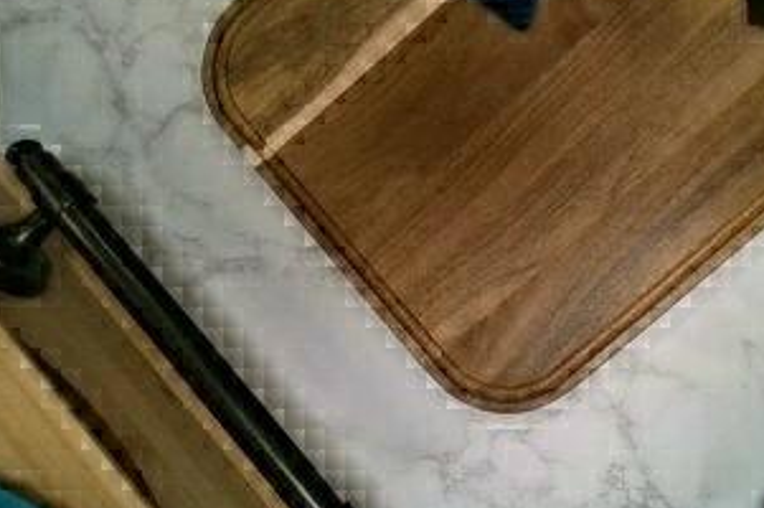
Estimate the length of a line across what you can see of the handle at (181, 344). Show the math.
True size ≈ 2.1 cm
Edges: (166, 357), (199, 330)
Size in pixels = sqrt((199 - 166)^2 + (357 - 330)^2) = 43 px
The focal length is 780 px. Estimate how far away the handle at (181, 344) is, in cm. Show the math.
Depth = focal length * true size / size in pixels = 780 * 2.1 / 43 = 38.1 cm
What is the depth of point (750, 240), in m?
0.45
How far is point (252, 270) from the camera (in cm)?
48.6
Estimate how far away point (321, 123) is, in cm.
47.6
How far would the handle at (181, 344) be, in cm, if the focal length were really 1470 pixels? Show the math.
Depth = focal length * true size / size in pixels = 1470 * 2.1 / 43 = 71.8 cm
